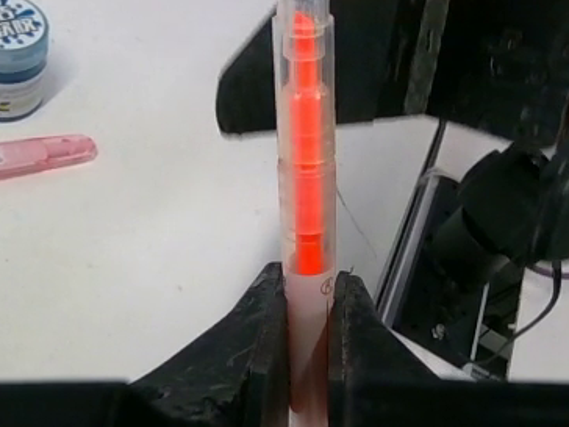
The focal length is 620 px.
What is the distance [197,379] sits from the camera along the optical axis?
0.082m

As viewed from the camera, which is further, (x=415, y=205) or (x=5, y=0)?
(x=415, y=205)

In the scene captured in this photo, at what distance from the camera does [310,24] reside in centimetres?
9.3

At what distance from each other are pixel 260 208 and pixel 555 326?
30.4 centimetres

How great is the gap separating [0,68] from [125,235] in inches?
5.54

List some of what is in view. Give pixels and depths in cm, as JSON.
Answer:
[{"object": "thin orange pen", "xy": [304, 135], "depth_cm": 10.0}]

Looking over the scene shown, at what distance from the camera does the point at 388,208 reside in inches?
22.55

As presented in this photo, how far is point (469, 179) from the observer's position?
0.467 meters

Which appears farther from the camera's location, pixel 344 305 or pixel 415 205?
pixel 415 205

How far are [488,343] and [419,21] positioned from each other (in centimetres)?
41.8

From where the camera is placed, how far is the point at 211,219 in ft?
1.616

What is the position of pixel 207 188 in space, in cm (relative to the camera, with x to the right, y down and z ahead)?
(-6.2, -2.0, 50.8)

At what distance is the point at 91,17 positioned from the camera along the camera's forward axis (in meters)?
0.573

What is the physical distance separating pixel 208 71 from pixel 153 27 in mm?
68

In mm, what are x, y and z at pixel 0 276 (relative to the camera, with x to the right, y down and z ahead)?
(-180, 40, 407)

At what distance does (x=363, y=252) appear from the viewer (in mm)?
530

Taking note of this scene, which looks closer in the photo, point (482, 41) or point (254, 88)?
point (254, 88)

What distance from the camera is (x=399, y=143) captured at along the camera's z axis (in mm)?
634
